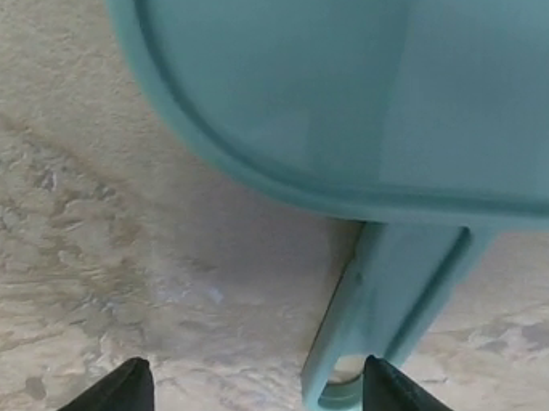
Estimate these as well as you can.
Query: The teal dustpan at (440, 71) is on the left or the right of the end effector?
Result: Right
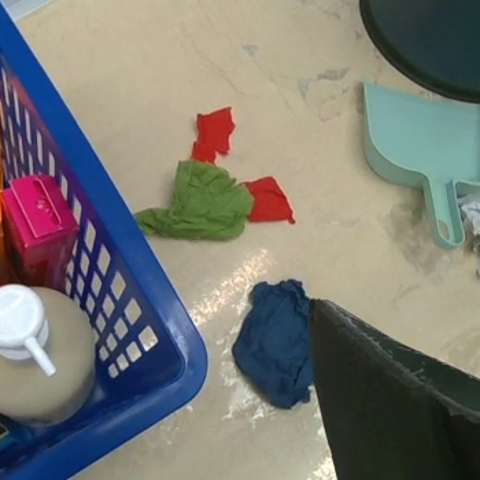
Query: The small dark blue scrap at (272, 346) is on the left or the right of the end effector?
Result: Right
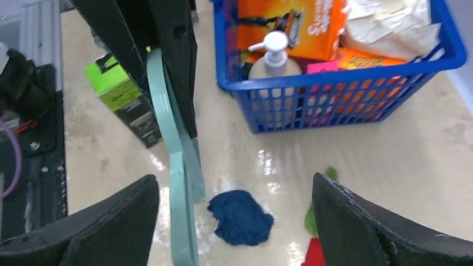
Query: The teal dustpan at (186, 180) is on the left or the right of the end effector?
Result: Left
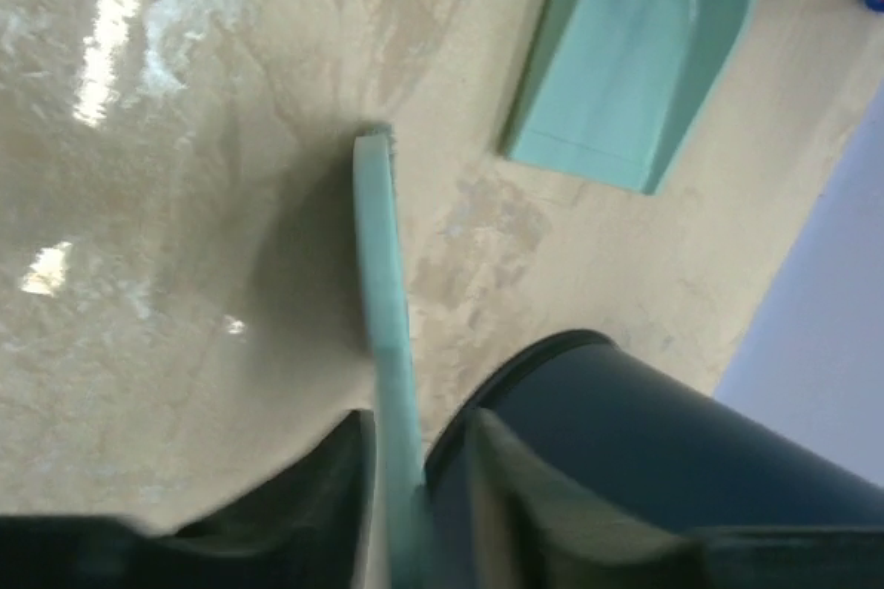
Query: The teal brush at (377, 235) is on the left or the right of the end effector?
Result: Left
